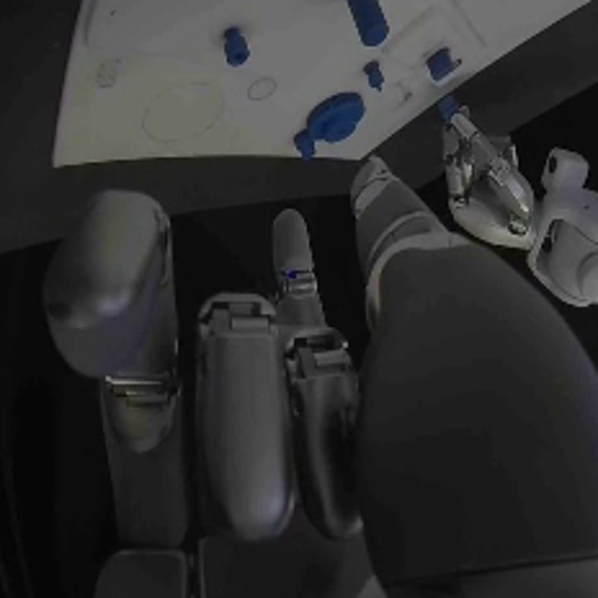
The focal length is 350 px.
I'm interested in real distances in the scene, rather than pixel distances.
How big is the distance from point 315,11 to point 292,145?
0.601 feet

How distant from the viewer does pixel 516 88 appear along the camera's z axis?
0.420 m

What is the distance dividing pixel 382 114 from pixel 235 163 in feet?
0.574

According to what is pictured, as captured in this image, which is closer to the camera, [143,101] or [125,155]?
[143,101]

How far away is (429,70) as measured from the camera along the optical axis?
0.948 ft

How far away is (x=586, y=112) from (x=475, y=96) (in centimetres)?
89.3

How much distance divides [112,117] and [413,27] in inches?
9.11

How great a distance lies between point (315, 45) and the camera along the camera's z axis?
218mm

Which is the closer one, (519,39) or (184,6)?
(184,6)

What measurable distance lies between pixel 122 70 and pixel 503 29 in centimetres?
33.1

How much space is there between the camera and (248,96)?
26.0cm

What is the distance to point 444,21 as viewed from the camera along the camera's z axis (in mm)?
232

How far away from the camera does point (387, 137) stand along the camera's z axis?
44.8 centimetres

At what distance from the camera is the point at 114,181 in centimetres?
28.8

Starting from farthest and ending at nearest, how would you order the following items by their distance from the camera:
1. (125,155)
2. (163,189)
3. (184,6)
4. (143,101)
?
(163,189) → (125,155) → (143,101) → (184,6)

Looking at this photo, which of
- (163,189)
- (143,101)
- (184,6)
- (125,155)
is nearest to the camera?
(184,6)

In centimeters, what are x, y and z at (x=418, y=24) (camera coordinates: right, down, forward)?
(8.7, -17.5, 22.8)

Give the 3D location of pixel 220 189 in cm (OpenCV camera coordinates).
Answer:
(-9.6, -10.3, 40.7)

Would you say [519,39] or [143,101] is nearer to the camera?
[143,101]

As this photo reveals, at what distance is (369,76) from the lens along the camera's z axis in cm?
27.5

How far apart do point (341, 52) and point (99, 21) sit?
0.178 m

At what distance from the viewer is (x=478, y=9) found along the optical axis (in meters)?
0.223

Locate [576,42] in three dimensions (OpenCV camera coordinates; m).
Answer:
(0.355, -0.283, 0.310)
